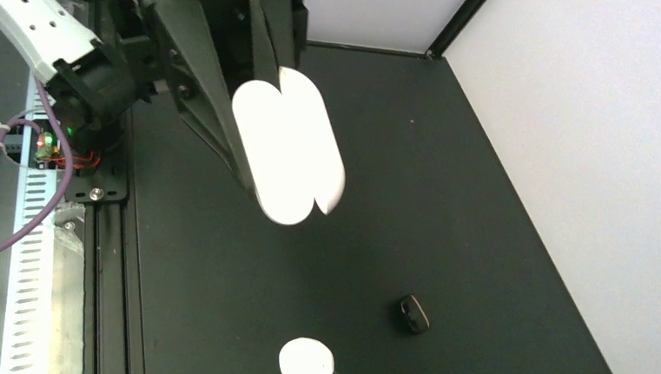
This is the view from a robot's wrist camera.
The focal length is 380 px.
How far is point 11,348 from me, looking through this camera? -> approximately 14 in
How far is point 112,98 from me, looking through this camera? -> approximately 16 in
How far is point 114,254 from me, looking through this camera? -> approximately 17 in
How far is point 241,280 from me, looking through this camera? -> approximately 19 in
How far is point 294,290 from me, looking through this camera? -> approximately 20 in
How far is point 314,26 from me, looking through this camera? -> approximately 33 in
